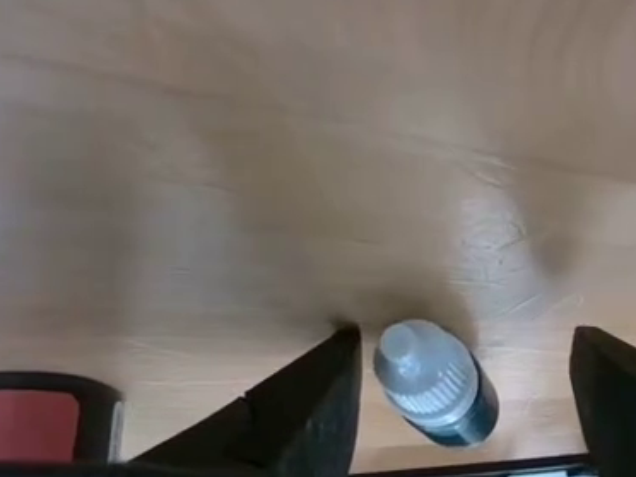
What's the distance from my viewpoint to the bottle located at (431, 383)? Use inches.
3.6 in
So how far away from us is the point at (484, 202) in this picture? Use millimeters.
73 mm
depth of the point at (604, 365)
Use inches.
3.2 in
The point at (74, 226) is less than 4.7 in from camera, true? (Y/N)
Y
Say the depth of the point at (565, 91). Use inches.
2.3 in
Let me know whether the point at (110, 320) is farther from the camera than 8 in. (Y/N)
N
